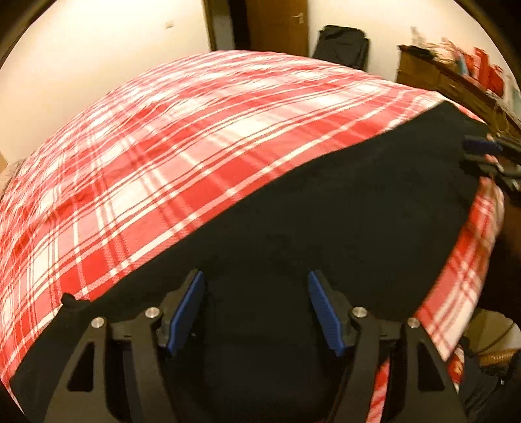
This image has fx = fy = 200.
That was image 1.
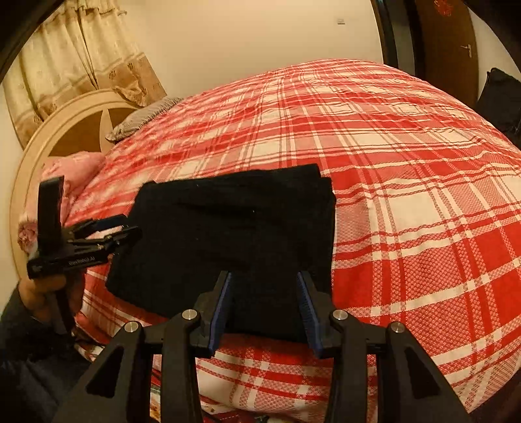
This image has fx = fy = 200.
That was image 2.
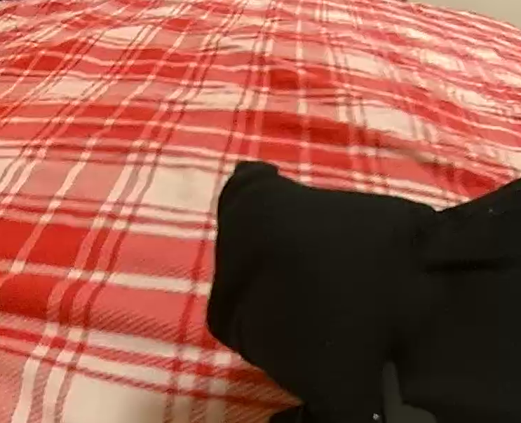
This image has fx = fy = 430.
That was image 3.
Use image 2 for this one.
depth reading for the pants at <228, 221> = 7.6 inches
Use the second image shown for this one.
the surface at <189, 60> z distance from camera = 61.7 inches
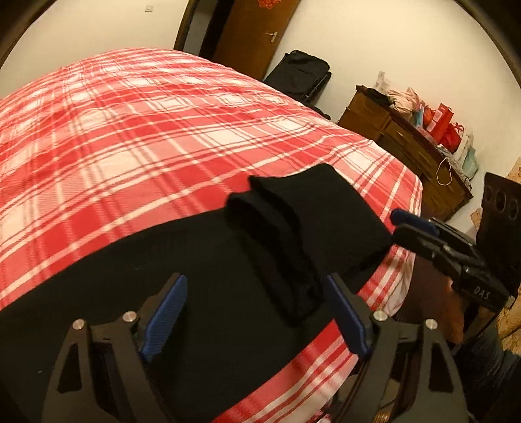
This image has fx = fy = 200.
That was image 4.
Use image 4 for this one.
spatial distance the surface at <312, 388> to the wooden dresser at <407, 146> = 61.3 inches
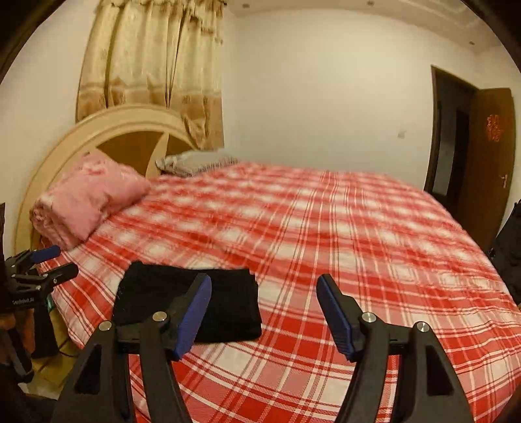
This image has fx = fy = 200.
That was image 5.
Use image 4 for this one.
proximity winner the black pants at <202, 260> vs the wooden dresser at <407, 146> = The black pants
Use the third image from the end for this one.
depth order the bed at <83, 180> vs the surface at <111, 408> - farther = The bed at <83, 180>
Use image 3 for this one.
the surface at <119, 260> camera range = 8.8 inches
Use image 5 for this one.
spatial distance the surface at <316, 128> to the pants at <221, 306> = 87.5 inches
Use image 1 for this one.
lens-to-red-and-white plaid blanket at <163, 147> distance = 9.4 inches
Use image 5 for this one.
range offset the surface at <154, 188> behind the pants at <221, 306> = 27.1 inches
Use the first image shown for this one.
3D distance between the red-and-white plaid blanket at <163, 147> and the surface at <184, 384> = 10.5 inches
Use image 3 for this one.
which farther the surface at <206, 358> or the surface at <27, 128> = The surface at <27, 128>
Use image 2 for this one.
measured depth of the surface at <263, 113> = 17.4 inches
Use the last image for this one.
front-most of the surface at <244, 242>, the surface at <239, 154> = The surface at <244, 242>
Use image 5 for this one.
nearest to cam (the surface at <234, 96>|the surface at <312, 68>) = The surface at <312, 68>
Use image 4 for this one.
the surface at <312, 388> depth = 4.9 inches
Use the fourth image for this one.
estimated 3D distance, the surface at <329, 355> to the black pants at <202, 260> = 5.5 inches
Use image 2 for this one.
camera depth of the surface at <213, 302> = 3.4 inches
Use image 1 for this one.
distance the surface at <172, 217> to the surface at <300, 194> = 4.4 inches
